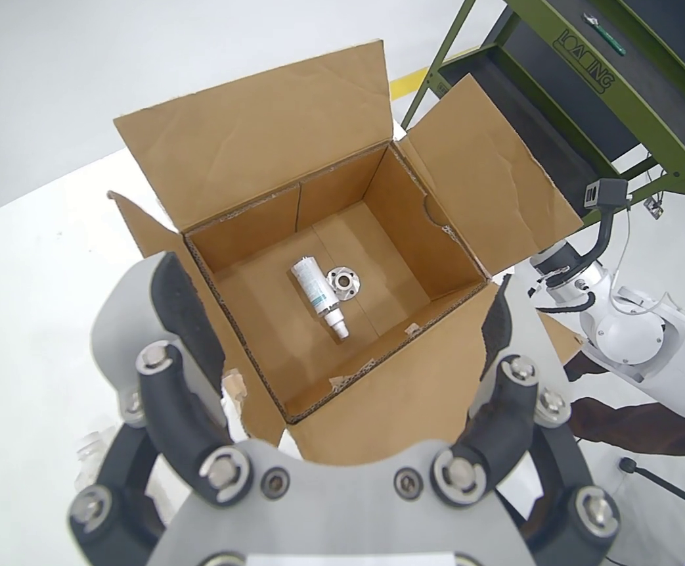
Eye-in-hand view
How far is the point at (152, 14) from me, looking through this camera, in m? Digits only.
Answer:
1.410
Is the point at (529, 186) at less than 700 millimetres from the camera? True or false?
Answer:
true
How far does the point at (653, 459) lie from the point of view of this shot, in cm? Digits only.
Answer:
125.1
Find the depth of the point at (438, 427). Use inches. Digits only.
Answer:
12.9
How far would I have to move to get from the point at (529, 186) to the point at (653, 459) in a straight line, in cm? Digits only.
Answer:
167.3
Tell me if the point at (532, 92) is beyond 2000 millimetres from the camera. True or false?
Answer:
false
